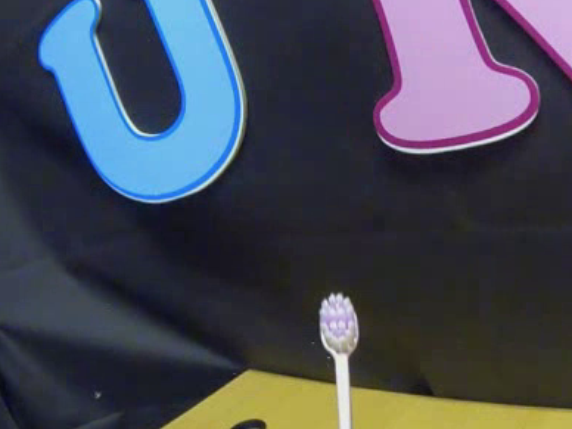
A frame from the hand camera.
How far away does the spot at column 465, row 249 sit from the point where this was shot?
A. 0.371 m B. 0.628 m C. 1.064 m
A
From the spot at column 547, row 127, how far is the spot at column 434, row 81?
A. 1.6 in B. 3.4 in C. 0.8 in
B
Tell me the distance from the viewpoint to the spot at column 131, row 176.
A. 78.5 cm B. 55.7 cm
B
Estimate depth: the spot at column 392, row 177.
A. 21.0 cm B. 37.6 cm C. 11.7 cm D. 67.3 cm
B
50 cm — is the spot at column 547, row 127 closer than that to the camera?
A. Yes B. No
A
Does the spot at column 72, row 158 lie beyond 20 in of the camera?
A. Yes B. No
A
